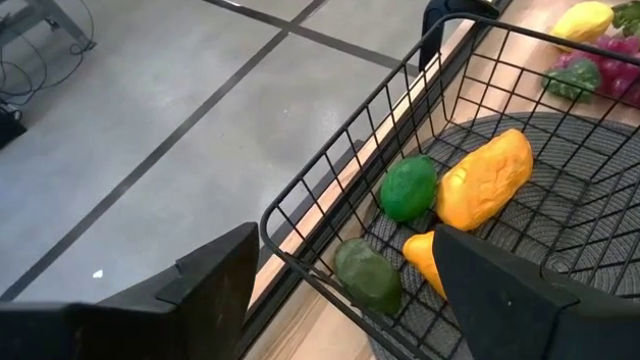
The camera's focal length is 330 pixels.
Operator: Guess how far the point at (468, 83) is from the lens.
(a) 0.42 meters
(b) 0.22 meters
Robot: a
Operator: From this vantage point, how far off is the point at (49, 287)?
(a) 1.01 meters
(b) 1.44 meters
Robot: b
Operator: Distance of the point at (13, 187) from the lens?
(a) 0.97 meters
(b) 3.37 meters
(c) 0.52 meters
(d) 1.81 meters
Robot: d
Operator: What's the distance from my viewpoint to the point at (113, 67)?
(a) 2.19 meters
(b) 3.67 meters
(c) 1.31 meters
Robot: a
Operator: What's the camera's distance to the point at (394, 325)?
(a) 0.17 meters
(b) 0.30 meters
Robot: b
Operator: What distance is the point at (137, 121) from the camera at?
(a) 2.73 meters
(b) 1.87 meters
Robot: b
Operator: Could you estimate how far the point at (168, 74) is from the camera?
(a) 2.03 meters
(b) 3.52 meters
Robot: a
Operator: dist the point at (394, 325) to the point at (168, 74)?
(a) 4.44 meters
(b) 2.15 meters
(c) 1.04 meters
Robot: b
